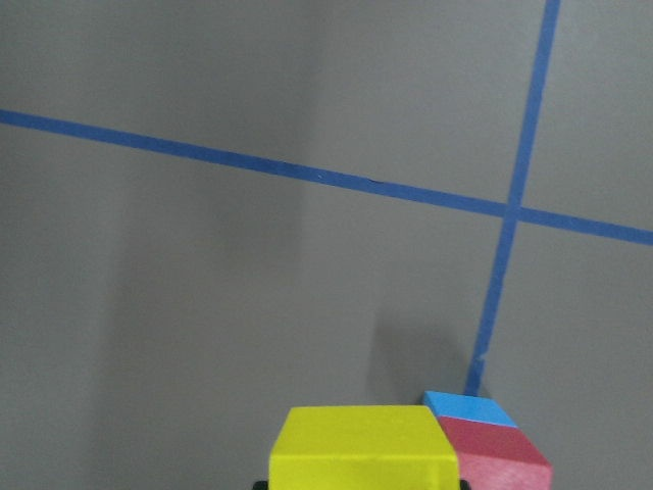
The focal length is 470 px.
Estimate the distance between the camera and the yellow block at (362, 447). Around 146 millimetres.
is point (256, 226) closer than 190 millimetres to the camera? nope
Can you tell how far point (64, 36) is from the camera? Estimated at 336 millimetres.
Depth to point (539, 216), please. 328 millimetres.
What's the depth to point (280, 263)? Approximately 334 millimetres.
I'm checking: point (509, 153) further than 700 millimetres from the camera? nope
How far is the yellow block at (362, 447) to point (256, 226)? approx 212 millimetres
